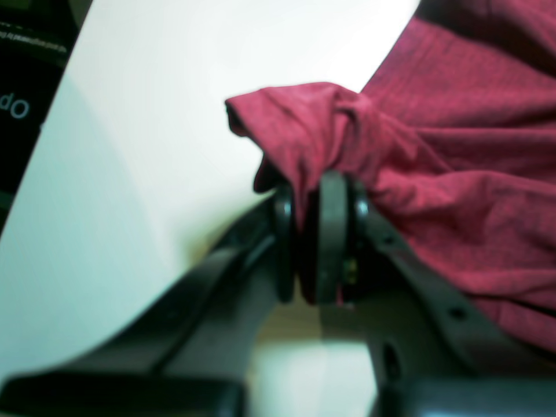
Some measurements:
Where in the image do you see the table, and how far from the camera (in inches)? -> (x=137, y=144), 8 inches
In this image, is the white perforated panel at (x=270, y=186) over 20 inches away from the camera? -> This image doesn't seem to have a white perforated panel in it.
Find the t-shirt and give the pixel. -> (x=515, y=174)
